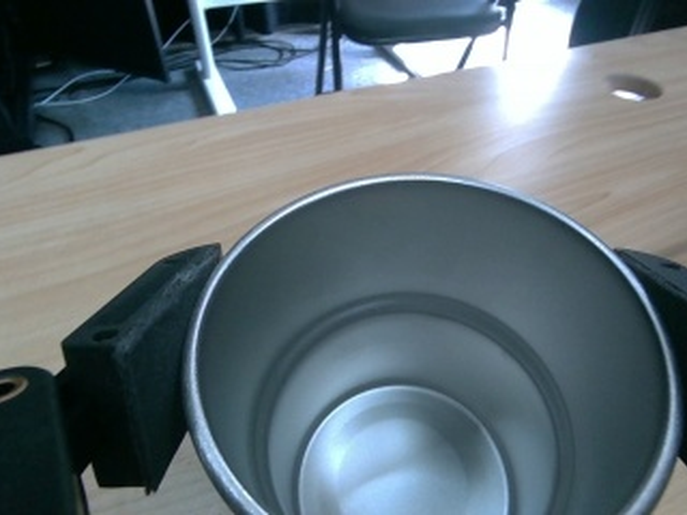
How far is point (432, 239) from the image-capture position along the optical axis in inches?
3.70

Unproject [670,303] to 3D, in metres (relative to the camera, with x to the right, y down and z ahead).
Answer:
(0.055, 0.008, 0.075)

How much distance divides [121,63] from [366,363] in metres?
1.718

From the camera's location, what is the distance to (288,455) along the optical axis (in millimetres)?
100

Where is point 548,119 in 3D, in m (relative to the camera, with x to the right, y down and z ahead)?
(0.159, -0.107, 0.351)

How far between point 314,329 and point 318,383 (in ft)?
0.044

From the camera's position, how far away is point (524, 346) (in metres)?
0.094

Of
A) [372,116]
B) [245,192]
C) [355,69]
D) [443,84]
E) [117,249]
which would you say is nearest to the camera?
[117,249]

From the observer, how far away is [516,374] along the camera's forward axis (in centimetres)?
9.8

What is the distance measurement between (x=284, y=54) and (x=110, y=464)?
2038 mm

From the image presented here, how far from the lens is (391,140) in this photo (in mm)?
330

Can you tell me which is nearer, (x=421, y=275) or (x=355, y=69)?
(x=421, y=275)

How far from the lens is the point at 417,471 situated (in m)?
0.105

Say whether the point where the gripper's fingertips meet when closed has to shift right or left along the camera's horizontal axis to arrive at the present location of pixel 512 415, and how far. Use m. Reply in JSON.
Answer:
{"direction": "right", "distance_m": 0.021}

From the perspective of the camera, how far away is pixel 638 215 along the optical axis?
0.271m

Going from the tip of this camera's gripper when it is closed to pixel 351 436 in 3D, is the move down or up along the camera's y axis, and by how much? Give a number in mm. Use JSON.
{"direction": "down", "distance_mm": 35}

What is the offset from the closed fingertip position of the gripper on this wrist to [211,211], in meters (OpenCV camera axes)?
(-0.093, -0.035, 0.165)

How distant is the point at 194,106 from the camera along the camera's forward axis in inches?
64.13

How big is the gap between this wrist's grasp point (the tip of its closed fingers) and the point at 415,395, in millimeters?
27

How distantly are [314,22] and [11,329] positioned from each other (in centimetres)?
218.9

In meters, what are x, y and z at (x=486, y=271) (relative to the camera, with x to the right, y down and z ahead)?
(0.029, 0.003, 0.094)

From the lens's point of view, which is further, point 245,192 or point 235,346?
point 245,192

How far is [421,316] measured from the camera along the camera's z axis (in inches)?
4.10

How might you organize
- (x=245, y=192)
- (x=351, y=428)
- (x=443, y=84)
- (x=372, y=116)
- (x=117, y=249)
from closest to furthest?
(x=351, y=428)
(x=117, y=249)
(x=245, y=192)
(x=372, y=116)
(x=443, y=84)

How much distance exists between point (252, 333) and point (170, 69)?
199.3 centimetres

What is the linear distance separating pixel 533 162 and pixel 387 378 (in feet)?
0.816

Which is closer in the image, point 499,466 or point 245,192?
point 499,466
